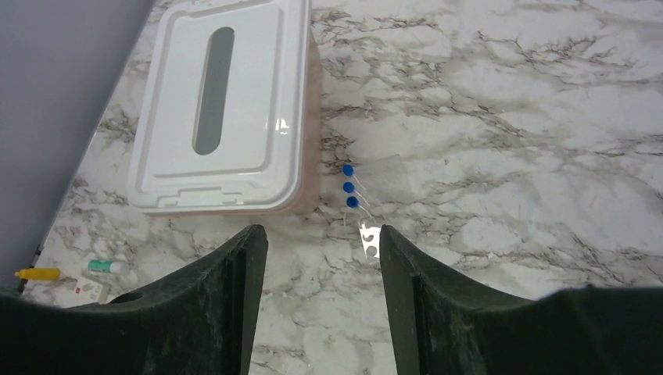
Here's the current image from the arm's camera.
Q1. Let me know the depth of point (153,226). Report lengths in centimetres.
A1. Approximately 56 cm.

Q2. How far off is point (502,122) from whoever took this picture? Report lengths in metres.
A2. 0.45 m or so.

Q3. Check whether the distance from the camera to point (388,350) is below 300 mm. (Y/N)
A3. N

